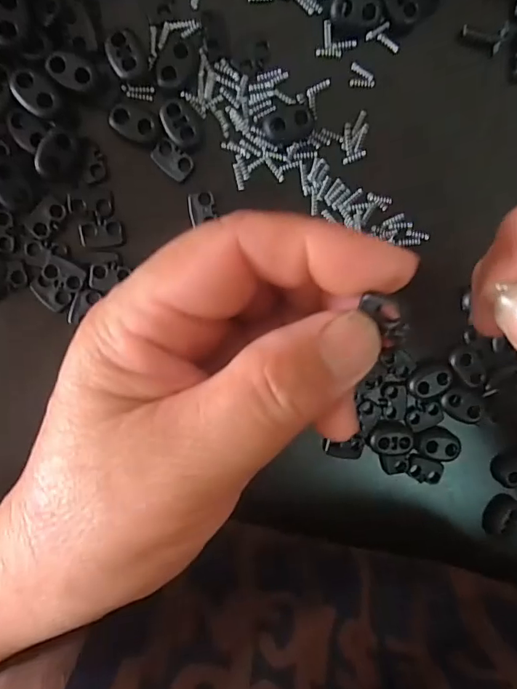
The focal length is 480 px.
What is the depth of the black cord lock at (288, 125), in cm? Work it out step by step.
Edges: (262, 125), (314, 125)
Physical size ≈ 2.2 cm
Size in the image = 314 − 262 = 52 px
Distance from the camera = focal length × physical size ÷ size in the image = 480 × 2.2 ÷ 52 = 20.3 cm
